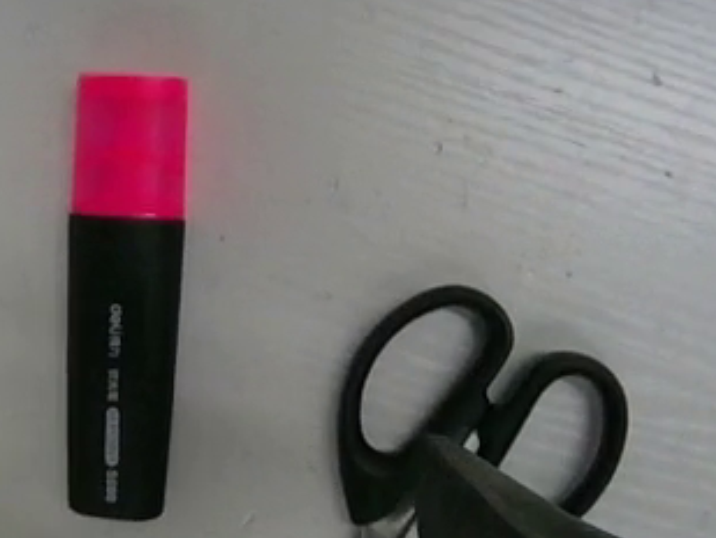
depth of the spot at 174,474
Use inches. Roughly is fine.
about 9 inches

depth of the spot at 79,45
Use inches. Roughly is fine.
about 9 inches

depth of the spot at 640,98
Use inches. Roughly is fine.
about 9 inches

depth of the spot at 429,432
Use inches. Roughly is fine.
about 9 inches

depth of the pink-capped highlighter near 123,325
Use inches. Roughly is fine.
about 8 inches

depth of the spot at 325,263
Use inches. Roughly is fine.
about 9 inches

